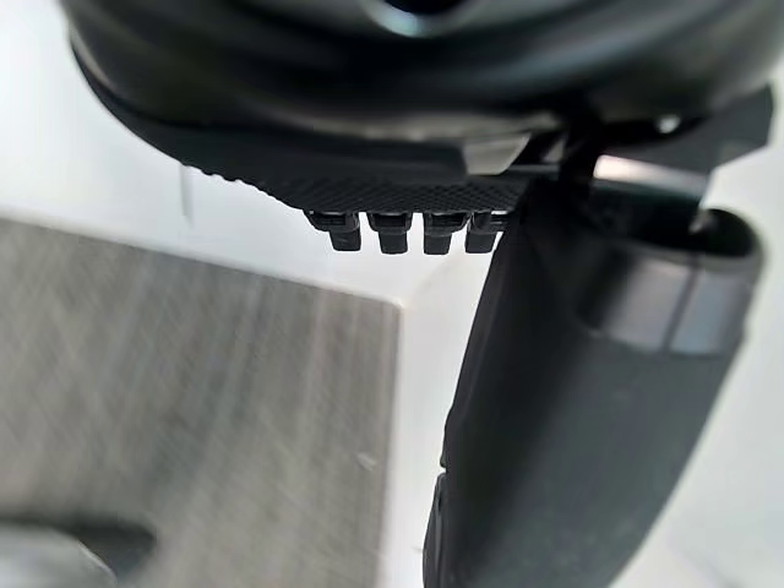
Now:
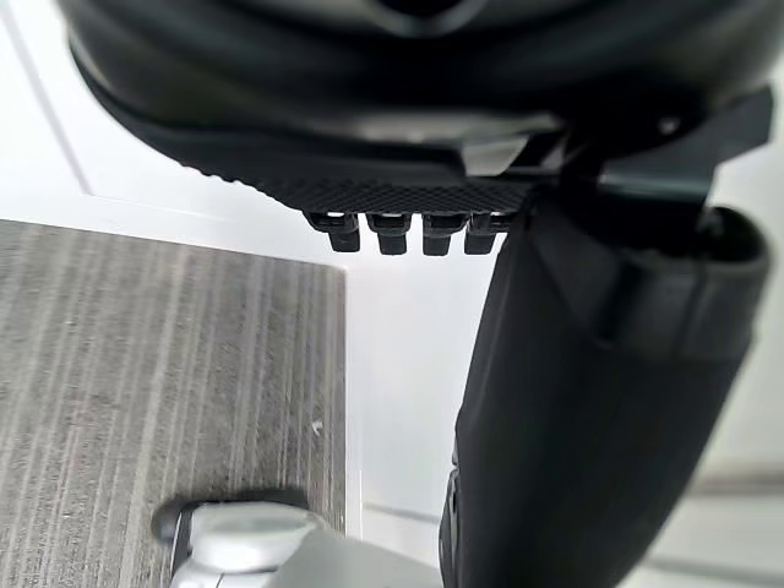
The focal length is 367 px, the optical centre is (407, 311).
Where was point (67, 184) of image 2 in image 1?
[169, 206]
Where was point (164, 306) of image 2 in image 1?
[236, 328]
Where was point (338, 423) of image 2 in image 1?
[388, 459]
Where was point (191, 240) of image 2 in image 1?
[264, 265]
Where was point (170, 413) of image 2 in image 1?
[235, 435]
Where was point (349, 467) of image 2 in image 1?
[396, 504]
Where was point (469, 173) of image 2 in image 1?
on the gripper
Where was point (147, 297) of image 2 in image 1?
[221, 317]
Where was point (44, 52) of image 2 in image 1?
hidden
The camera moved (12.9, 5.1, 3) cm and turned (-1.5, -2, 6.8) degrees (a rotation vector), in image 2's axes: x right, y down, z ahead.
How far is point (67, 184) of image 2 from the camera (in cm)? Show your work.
In image 1: (169, 206)
Lens distortion: small
Corrected for the turn = (169, 206) rotated by (1.5, 2, -6.8) degrees = (174, 226)
Disparity in x = 174 - 67 = 107 px
Pixels from centre = 174 - 407 = -233 px
Depth = (focal length * move right - pixels from centre * move ahead) / disparity = (367 * 12.9 - (-233) * 3) / 107 = (4734.3 - (-699)) / 107 = 5433.3 / 107 = 50.8 cm
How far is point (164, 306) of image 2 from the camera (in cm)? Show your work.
In image 1: (236, 328)
Lens distortion: small
Corrected for the turn = (236, 328) rotated by (1.5, 2, -6.8) degrees = (254, 337)
Disparity in x = 254 - 164 = 90 px
Pixels from centre = 254 - 407 = -153 px
Depth = (focal length * move right - pixels from centre * move ahead) / disparity = (367 * 12.9 - (-153) * 3) / 90 = (4734.3 - (-459)) / 90 = 5193.3 / 90 = 57.7 cm
